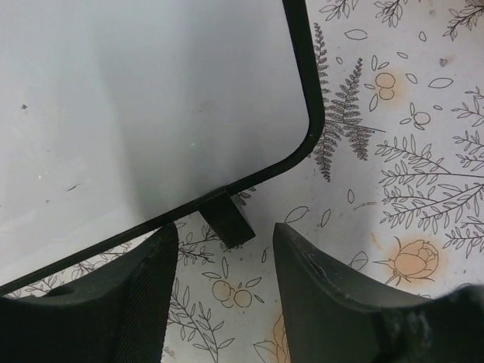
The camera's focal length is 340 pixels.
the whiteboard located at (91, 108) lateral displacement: left: 3.7 cm
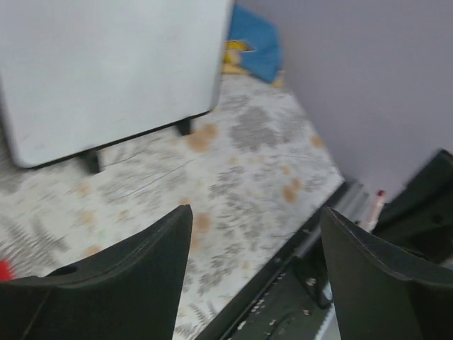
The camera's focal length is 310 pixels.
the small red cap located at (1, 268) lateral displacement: left: 23.4 cm
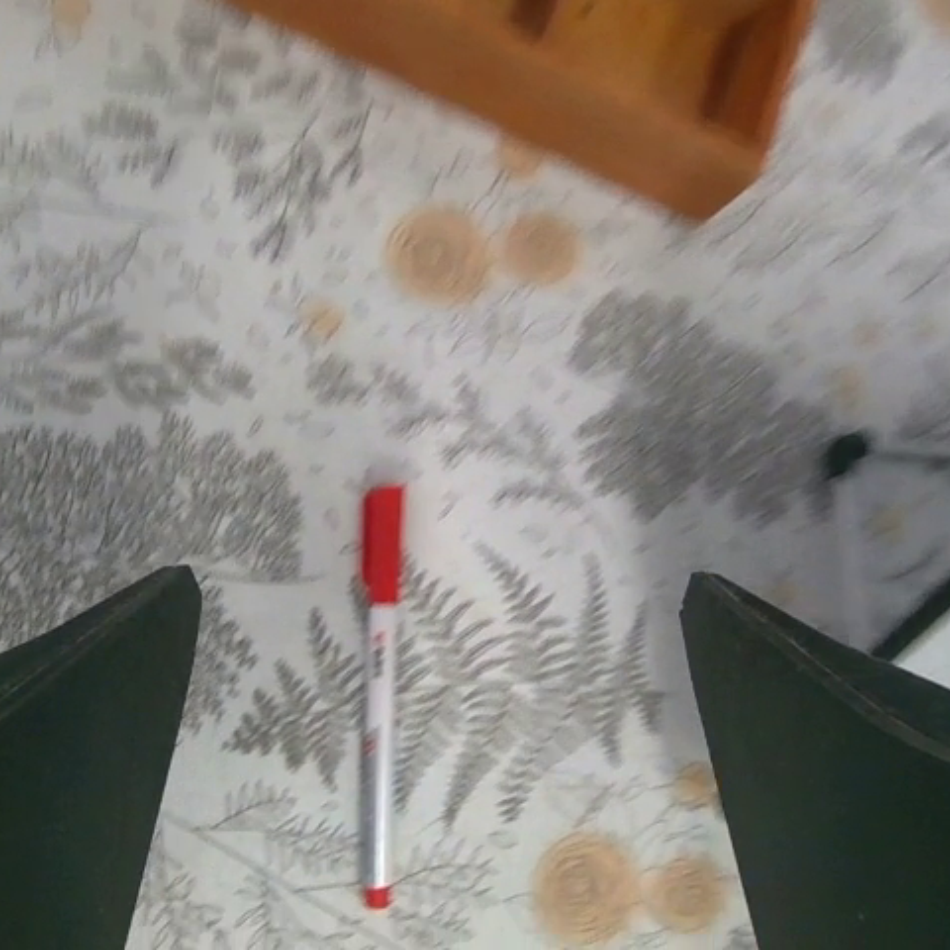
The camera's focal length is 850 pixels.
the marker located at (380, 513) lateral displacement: left: 2.4 cm
